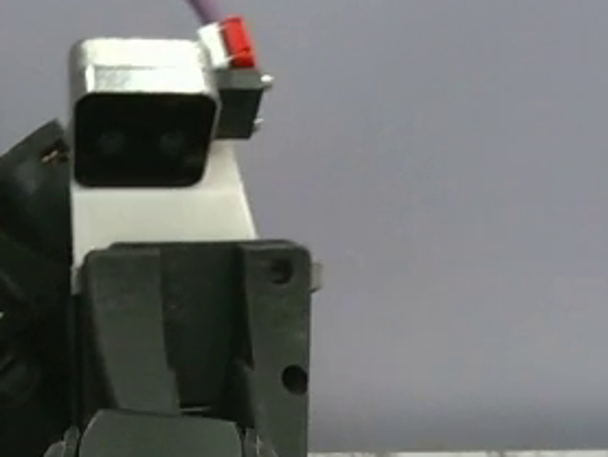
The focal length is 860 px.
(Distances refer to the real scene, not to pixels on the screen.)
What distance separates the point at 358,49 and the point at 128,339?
455 millimetres

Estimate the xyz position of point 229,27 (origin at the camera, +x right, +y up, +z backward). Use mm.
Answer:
(-24, 62, -280)

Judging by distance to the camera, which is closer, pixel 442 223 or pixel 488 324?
pixel 442 223

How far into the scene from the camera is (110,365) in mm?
233

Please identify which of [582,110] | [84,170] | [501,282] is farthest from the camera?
[501,282]

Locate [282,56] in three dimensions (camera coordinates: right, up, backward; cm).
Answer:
(-1.8, 12.3, -64.9)

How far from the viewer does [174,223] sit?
0.887ft

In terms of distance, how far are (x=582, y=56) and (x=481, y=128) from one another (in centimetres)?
8.6

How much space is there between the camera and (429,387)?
0.843 m

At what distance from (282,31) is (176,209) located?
15.40 inches

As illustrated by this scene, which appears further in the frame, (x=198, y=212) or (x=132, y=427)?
(x=198, y=212)

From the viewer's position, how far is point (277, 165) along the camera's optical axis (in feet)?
2.279

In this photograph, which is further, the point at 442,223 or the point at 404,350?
the point at 404,350

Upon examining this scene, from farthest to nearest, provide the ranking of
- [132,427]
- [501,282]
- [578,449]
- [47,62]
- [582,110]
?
[578,449] > [501,282] > [582,110] > [47,62] > [132,427]

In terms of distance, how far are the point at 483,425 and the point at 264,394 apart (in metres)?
0.687

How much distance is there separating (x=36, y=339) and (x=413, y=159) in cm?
41.5

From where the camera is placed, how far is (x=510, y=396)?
86.6 cm

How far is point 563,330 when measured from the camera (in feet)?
2.718

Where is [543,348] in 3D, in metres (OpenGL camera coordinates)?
(0.225, -0.115, -0.837)

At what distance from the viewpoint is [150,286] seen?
245 mm

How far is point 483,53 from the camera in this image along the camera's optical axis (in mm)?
672

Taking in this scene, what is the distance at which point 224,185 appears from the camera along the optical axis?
0.917 ft

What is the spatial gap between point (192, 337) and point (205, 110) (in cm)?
6.7
